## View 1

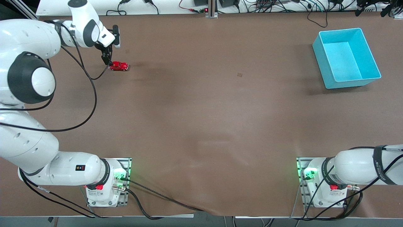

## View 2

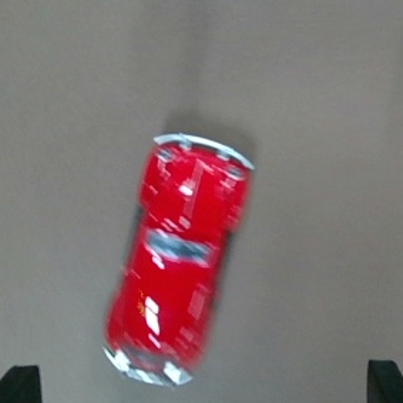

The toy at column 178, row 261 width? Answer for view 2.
3.9 cm.
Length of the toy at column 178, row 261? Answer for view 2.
11.1 cm.
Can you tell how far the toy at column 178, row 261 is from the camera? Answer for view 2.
23.0 cm.
